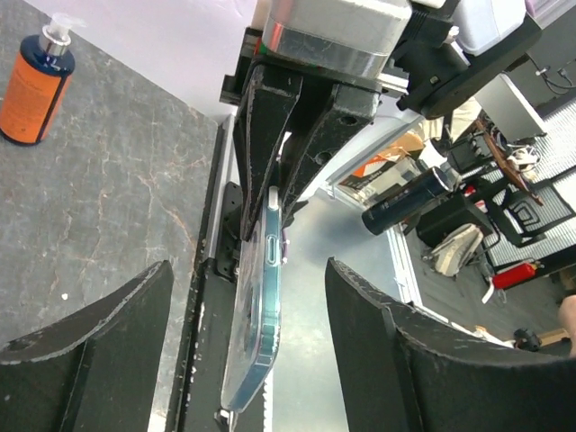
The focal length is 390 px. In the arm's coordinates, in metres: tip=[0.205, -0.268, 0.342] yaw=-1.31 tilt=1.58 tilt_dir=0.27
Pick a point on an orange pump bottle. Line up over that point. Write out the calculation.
Orange pump bottle: at (43, 65)
Going straight down, the gripper lands at: (44, 427)
Offset right in the image ≈ -0.134 m
Offset up in the image ≈ 0.311 m
Image right, in the arm's axes = (cos(yaw), sin(yaw)) = (cos(-1.31), sin(-1.31)) = (0.258, -0.966)
Image up, in the arm's axes = (-sin(yaw), cos(yaw)) = (0.966, 0.258)
Move = offset right × image right + offset up × image up = -0.134 × (0.258, -0.966) + 0.311 × (0.966, 0.258) = (0.266, 0.210) m
New position = tip + move = (0.205, -0.268) + (0.266, 0.210) = (0.471, -0.058) m
Distance to move = √(0.266² + 0.210²) = 0.339 m
Lined up before moving (within 0.02 m)? 0.339 ≥ 0.02, so no
